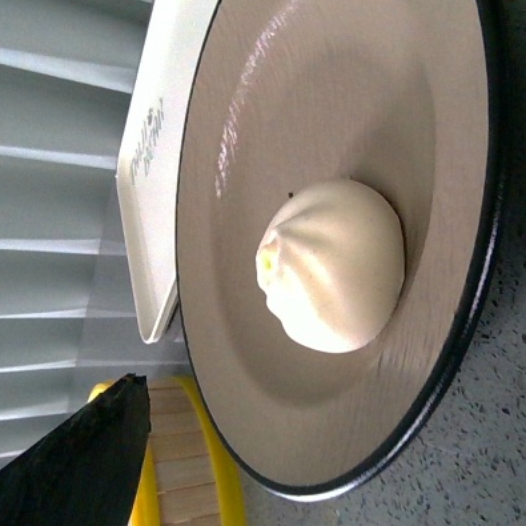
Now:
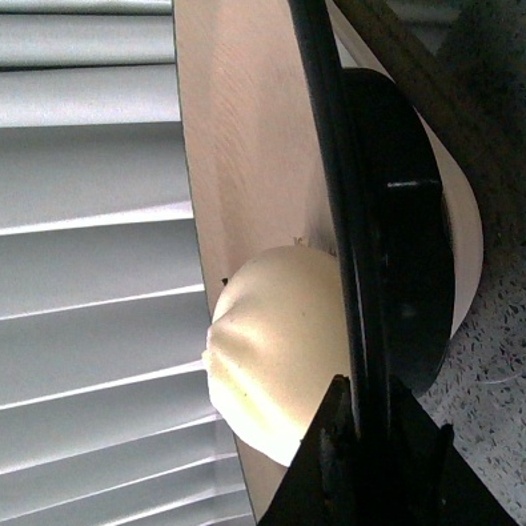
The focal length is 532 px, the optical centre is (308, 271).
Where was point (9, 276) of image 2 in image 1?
out of view
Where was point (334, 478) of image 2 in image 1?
on the gripper
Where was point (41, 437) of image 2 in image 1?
out of view
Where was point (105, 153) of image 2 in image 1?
[40, 2]
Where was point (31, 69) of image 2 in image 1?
out of view
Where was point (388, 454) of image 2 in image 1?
on the gripper
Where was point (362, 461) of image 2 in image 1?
on the gripper
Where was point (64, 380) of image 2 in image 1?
out of view
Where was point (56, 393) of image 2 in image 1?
out of view
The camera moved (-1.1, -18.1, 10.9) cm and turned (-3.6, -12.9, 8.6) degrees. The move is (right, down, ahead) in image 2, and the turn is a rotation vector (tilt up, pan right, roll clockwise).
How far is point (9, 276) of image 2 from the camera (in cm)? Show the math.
Same point in image 1: out of view, so can't triangulate
Estimated depth: about 54.4 cm
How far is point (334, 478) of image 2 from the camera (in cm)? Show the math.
Same point in image 1: it moves with the camera, so can't triangulate
Estimated depth: about 7.0 cm
